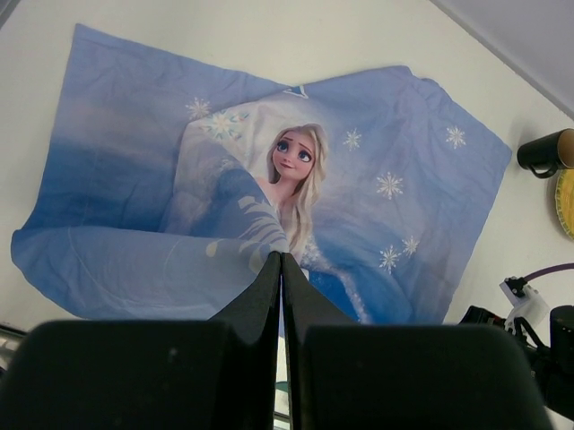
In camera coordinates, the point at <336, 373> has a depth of 3.2 cm.
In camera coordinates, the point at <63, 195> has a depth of 39.9 cm.
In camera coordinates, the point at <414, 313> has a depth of 54.2 cm.
